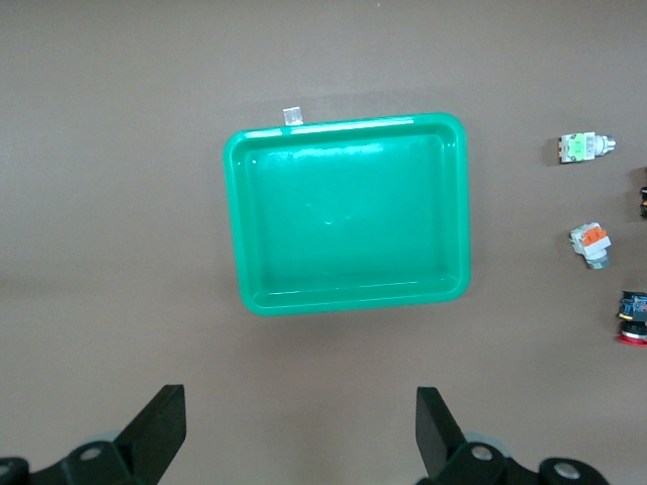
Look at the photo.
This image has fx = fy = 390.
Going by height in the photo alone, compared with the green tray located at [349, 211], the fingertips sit lower.
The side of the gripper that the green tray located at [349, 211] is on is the right.
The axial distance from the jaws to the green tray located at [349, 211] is 16.4 in.
